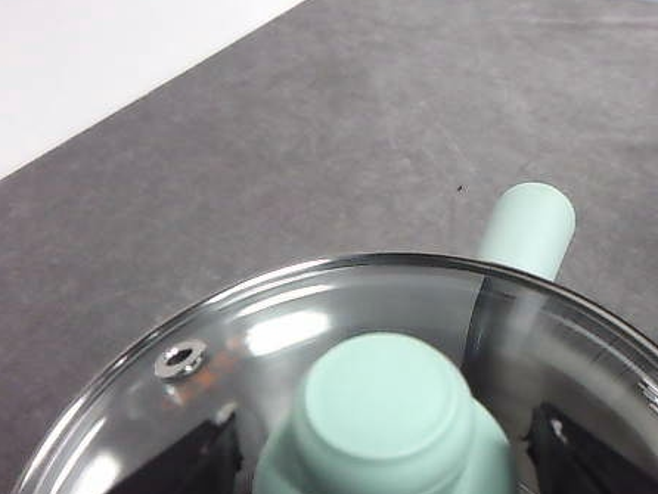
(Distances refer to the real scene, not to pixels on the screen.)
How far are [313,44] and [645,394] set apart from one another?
0.528 meters

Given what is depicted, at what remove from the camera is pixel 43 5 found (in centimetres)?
48.5

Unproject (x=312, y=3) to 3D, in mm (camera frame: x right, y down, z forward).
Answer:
(-16, -249, 700)

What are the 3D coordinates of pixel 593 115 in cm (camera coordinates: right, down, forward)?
(20.4, -10.2, 50.7)

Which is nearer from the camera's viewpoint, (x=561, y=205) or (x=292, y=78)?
(x=561, y=205)

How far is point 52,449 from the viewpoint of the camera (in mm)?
164

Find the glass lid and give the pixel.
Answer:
(611, 372)

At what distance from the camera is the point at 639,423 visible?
15.8cm

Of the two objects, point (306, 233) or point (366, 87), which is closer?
point (306, 233)

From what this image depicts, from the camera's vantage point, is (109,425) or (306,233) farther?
(306,233)

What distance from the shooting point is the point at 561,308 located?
0.589 feet

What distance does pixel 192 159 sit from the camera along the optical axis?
50.3cm

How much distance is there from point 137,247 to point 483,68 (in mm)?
327

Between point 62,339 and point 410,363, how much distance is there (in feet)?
1.016

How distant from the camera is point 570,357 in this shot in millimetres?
175

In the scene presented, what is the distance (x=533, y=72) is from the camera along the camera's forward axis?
1.849 ft

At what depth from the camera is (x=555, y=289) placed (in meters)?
0.182

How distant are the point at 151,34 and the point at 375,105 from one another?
19.1 cm

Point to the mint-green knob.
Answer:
(388, 490)
